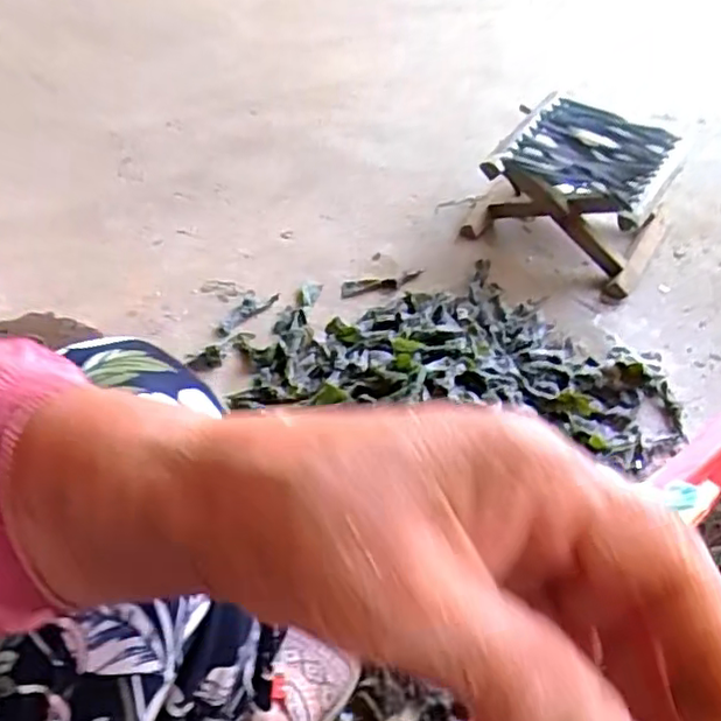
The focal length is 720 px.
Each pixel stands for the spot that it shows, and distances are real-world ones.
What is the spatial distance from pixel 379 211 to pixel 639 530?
100.7cm

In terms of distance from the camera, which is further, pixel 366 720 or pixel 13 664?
pixel 366 720

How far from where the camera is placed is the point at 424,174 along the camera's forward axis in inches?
44.97

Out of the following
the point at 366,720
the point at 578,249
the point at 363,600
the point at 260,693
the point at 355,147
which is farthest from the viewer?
the point at 355,147

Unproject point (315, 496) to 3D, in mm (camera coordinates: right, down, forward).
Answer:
(-9, 27, 141)

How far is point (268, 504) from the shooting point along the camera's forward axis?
0.473 ft

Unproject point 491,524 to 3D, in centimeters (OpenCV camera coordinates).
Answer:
(2.6, 3.3, 14.4)

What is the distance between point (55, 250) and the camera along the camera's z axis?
102.7 cm

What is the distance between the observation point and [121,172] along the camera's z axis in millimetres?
1091

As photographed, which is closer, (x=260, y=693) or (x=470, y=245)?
(x=260, y=693)

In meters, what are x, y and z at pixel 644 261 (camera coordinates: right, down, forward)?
(0.409, -0.142, 1.033)

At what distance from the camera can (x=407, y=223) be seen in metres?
1.110

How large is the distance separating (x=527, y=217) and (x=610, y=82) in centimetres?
48.8

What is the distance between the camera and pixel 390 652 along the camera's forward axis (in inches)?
5.25

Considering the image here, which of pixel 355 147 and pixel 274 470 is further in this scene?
pixel 355 147

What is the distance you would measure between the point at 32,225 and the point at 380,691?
80.9 cm

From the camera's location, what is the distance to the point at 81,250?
1.022 m

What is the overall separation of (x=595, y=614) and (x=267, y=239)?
0.916m

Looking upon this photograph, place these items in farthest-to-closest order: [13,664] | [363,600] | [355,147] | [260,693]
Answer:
[355,147], [260,693], [13,664], [363,600]

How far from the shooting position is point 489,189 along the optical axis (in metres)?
1.093

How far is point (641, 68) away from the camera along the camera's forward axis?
1.392 meters

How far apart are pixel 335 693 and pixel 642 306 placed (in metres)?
0.675

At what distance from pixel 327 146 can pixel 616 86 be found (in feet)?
1.979
